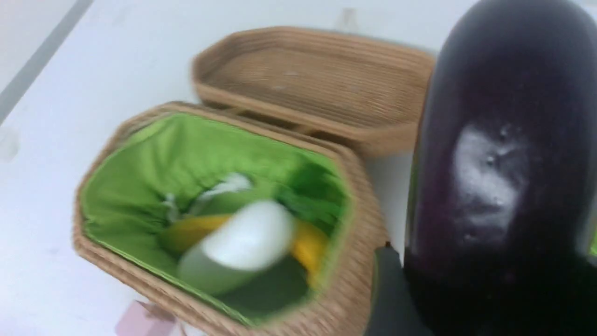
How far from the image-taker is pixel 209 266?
344 millimetres

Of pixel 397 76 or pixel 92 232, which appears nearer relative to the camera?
pixel 92 232

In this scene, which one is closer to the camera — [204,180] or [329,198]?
[329,198]

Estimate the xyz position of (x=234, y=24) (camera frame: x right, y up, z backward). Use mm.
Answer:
(-111, 229, -644)

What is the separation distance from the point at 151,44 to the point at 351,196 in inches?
20.13

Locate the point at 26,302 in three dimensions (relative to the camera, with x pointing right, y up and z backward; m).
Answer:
(-0.346, -0.156, -0.523)

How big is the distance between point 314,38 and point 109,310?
1.304 ft

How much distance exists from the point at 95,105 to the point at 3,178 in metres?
0.176

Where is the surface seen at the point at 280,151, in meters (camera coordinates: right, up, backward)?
(-0.024, 0.022, -0.376)

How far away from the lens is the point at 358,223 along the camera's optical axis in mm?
307

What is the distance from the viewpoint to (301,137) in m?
0.351

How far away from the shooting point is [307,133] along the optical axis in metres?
0.384

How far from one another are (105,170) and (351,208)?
23.3 centimetres

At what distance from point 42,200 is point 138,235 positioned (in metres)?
0.285

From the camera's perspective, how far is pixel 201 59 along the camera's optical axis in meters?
0.475

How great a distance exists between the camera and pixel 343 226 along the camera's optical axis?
30.6 centimetres

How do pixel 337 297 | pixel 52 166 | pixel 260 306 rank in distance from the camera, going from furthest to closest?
pixel 52 166, pixel 260 306, pixel 337 297

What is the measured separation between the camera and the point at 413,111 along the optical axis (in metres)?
0.430

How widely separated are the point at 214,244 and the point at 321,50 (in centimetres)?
28.7

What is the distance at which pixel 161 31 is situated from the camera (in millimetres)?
685

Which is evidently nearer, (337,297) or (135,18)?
(337,297)

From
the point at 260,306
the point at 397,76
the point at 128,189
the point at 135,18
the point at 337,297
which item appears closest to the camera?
the point at 337,297

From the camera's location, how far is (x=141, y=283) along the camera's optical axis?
1.085 ft
